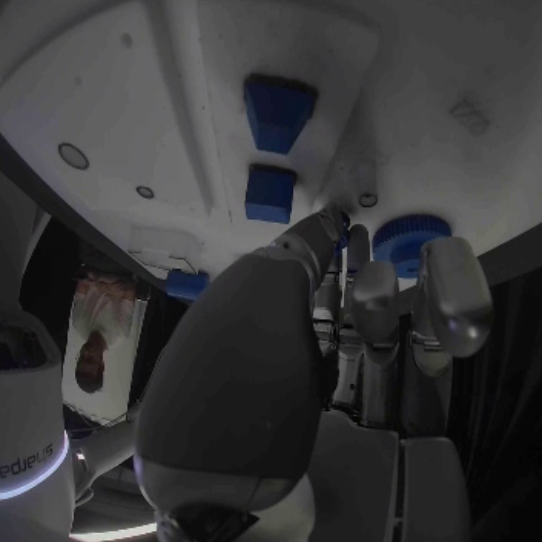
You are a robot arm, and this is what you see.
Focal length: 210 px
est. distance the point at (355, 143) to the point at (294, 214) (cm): 5.1
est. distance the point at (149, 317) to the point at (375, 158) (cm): 204.4
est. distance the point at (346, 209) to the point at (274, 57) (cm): 8.8
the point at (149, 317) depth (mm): 1730
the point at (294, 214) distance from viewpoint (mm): 125
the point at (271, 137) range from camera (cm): 5.9
